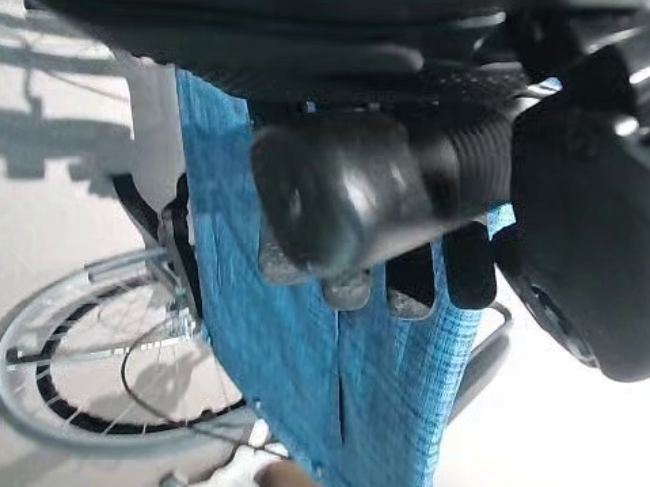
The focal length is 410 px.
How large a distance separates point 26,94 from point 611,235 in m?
0.81

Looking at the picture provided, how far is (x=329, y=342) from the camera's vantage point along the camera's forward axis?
1.071ft

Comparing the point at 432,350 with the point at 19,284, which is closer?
the point at 432,350

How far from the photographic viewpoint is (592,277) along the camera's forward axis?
6.4 cm

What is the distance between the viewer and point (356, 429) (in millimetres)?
321

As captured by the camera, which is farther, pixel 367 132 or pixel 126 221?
pixel 126 221

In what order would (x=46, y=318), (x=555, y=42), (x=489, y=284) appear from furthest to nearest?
(x=46, y=318)
(x=489, y=284)
(x=555, y=42)

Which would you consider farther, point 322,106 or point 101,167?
point 101,167

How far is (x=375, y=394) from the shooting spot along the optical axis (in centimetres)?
28.1

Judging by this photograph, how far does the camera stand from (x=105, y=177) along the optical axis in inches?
30.93

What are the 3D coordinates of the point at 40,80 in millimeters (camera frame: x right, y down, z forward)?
(-422, -244, 665)

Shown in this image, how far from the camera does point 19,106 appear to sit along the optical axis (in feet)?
2.18

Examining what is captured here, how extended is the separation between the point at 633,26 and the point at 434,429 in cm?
23.8

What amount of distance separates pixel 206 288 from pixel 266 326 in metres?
0.13

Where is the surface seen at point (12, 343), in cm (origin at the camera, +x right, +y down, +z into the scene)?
(-45.8, 14.8, 67.1)

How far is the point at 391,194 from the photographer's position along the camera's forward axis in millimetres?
71

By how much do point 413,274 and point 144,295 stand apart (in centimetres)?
73.4

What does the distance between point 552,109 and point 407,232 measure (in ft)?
0.10

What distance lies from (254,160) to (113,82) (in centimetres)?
77.8

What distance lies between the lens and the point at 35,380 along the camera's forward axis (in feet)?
2.03

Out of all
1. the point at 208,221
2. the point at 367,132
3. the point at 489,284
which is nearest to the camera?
the point at 367,132

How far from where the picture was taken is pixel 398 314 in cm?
13.8

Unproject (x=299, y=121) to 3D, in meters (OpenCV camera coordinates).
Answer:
(-0.004, -0.022, 0.074)
